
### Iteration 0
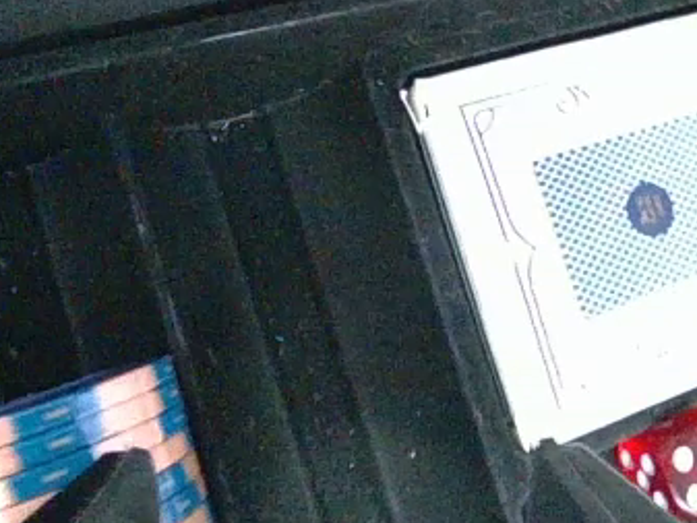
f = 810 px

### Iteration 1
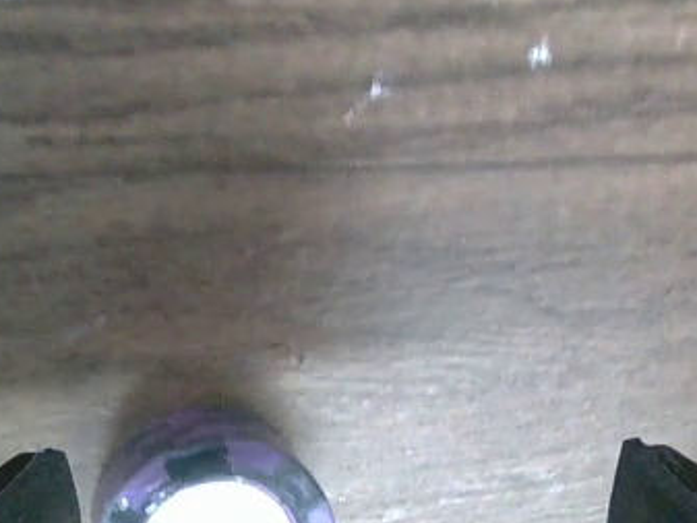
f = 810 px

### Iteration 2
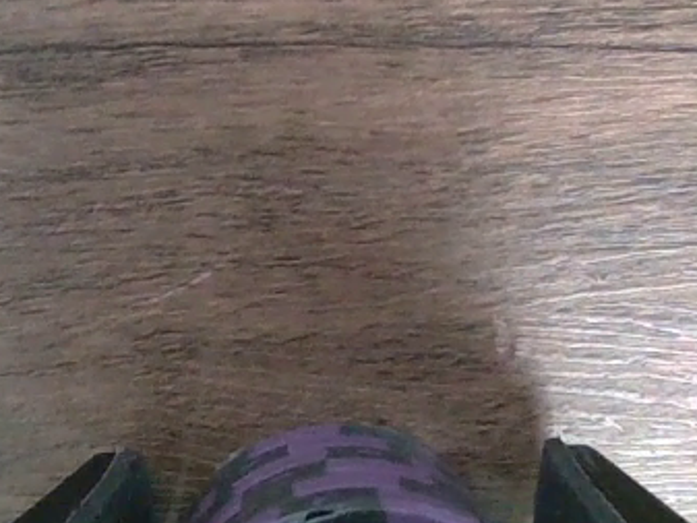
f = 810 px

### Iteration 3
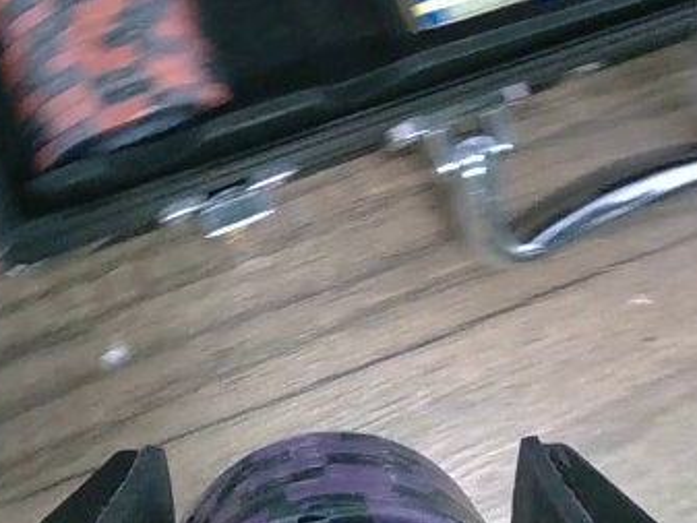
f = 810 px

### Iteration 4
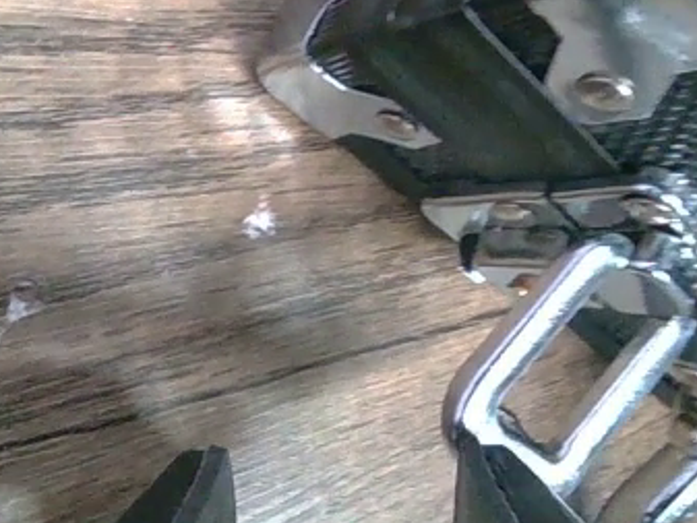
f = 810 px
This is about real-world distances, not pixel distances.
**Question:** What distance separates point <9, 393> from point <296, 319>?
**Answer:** roughly 0.040 m

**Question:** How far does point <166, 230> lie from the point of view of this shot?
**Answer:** roughly 0.103 m

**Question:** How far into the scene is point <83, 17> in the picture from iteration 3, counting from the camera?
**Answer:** roughly 0.144 m

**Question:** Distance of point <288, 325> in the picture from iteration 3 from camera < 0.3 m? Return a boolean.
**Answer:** true

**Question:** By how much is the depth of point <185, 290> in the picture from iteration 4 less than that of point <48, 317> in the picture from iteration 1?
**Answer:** 0.042 m

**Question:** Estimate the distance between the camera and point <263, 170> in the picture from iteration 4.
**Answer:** roughly 0.112 m

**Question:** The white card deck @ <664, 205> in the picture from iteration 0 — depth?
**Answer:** roughly 0.144 m

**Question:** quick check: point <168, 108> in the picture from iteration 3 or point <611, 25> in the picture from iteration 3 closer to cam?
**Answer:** point <168, 108> in the picture from iteration 3

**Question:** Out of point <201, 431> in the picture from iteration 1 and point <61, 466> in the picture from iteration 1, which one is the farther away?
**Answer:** point <201, 431> in the picture from iteration 1

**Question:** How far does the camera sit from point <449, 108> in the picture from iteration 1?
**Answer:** roughly 0.156 m

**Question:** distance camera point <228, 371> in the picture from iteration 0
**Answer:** roughly 0.137 m

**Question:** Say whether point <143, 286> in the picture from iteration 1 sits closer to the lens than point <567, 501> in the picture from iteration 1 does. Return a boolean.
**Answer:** true

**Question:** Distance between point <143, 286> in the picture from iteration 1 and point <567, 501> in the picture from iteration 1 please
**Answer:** roughly 0.098 m

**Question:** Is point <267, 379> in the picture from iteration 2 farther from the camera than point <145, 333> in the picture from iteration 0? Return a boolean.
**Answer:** false

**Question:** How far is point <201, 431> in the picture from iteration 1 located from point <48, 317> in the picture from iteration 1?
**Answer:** roughly 0.035 m

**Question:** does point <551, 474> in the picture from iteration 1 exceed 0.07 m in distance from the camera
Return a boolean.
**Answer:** true

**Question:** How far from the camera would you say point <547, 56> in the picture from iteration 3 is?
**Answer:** roughly 0.182 m

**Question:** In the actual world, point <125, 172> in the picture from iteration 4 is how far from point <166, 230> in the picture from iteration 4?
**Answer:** roughly 0.009 m

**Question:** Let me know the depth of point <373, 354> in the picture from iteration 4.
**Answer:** roughly 0.125 m

